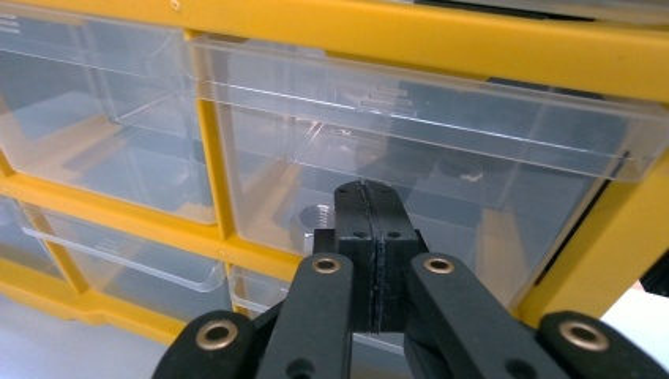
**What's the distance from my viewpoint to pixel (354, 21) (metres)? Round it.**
Its depth is about 0.08 metres.

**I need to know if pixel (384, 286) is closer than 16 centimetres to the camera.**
Yes

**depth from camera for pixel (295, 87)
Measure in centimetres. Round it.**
That's 10 centimetres.

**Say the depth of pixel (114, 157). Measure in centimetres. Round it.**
14 centimetres.

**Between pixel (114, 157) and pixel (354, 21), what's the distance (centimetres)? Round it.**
They're about 12 centimetres apart.

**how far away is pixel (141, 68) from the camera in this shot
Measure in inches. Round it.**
Depth: 4 inches.

